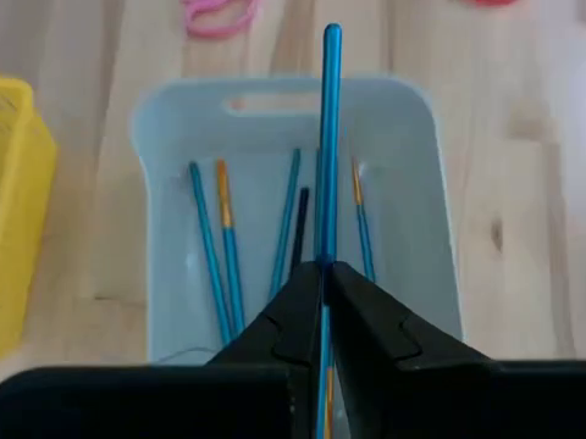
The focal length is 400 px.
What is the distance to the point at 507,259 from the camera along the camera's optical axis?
261 mm

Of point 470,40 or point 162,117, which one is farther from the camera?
point 470,40

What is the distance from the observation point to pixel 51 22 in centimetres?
26.5

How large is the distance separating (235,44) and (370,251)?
0.546 feet

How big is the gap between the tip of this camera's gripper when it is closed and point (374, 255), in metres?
0.144

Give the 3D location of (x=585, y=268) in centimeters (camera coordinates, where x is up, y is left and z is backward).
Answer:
(-3.3, -19.7, -26.3)

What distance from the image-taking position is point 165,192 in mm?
243

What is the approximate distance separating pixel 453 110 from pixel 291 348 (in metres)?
0.256

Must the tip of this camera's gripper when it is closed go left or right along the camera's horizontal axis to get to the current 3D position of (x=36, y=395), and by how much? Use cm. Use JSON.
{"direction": "left", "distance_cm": 3.4}

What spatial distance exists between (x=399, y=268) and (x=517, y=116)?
0.140 meters

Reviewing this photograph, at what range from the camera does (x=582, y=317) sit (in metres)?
0.256

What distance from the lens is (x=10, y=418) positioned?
36 mm

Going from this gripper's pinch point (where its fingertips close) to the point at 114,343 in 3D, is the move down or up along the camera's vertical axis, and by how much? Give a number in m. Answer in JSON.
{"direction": "down", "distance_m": 0.053}

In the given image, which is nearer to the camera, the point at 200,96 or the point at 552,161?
the point at 200,96

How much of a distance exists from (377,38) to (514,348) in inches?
8.90

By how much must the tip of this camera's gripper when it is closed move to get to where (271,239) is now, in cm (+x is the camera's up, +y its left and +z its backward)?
(0.6, 2.4, -13.5)

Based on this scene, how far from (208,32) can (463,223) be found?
214mm

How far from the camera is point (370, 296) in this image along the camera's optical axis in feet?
0.271

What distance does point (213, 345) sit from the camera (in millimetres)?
232

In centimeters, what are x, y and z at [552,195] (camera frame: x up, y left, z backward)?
(1.6, -17.8, -26.9)

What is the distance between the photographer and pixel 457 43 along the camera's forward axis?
11.09 inches

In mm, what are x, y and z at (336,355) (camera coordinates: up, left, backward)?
(-33, -10, -94)

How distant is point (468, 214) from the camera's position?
26.3 cm

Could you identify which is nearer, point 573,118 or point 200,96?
point 200,96

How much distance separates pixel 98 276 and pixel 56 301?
0.089 feet
